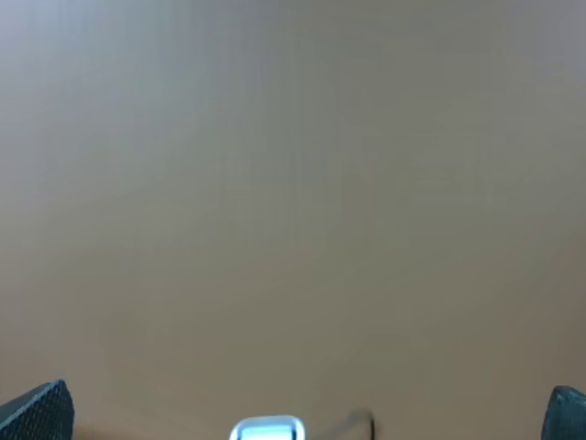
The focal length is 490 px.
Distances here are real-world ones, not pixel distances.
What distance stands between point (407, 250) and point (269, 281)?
0.189 meters

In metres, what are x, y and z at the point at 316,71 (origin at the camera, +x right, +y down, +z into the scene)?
(0.030, -0.187, 0.621)

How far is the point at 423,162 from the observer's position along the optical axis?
592 millimetres

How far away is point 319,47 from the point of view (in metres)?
0.617

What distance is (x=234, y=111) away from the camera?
0.658 meters

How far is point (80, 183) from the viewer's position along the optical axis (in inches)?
29.22

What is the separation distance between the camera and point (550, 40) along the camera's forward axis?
0.536m

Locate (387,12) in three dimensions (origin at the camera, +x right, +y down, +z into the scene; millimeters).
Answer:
(114, -249, 588)

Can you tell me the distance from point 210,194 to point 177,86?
154 mm

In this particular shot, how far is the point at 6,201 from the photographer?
788 mm

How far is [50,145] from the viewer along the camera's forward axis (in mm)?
753

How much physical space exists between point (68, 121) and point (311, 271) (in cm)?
42.8

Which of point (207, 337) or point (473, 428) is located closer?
point (473, 428)

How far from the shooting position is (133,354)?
745 millimetres

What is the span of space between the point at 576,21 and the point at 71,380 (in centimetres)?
85.5

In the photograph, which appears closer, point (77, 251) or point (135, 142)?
point (135, 142)

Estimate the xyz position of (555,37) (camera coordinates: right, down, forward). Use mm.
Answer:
(291, -203, 535)

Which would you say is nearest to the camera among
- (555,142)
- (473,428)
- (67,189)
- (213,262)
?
(555,142)

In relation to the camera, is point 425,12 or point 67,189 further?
point 67,189

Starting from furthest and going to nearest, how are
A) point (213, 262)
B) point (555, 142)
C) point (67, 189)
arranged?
point (67, 189) → point (213, 262) → point (555, 142)

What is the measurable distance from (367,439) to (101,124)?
0.578m

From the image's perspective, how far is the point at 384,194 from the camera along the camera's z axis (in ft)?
1.998

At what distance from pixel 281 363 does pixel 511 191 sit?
0.372 metres
